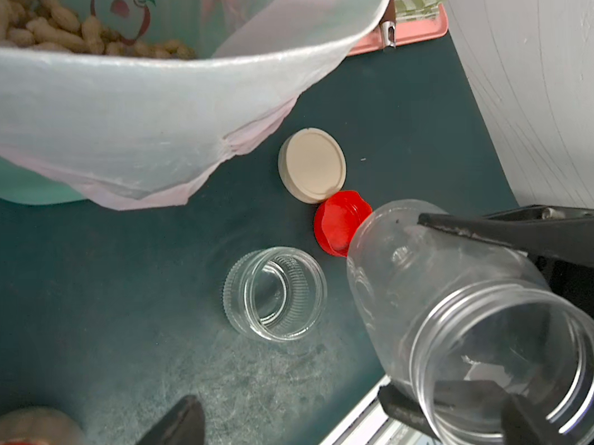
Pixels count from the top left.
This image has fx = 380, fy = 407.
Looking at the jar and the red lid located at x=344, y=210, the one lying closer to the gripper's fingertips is the jar.
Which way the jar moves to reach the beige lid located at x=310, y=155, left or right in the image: left.
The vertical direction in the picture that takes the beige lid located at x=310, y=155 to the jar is down.
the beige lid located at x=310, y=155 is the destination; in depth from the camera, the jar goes farther
